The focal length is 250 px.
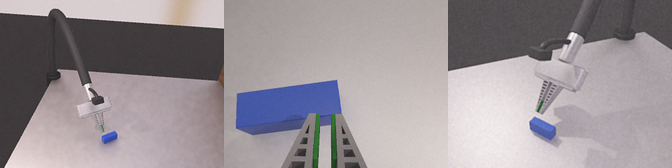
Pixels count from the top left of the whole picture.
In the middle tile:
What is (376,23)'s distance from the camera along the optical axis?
7.99 inches

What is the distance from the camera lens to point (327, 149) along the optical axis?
172mm

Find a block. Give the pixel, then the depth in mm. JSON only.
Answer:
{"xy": [286, 107], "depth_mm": 153}

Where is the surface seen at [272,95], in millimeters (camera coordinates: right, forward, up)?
(-40, 156, -7)

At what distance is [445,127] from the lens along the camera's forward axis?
172 millimetres

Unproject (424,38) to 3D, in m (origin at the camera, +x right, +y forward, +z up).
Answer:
(0.069, 0.196, 0.035)

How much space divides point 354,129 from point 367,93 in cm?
2.8

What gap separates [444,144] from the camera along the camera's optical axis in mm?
169

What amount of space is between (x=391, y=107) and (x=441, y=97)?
0.036 m

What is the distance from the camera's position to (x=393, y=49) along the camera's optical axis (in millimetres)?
194

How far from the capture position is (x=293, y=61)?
0.643ft

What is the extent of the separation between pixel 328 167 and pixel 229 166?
0.224 ft

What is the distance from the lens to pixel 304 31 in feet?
0.672

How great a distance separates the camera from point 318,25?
8.10 inches
